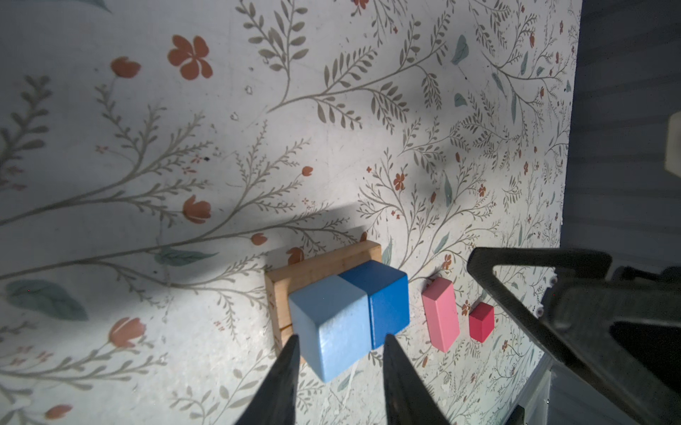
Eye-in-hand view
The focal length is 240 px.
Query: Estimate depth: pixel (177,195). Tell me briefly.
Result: It's about 10.4 centimetres away.
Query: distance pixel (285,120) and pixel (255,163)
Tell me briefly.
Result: 2.8 centimetres
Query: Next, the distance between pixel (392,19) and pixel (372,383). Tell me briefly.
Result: Estimated: 25.5 centimetres.
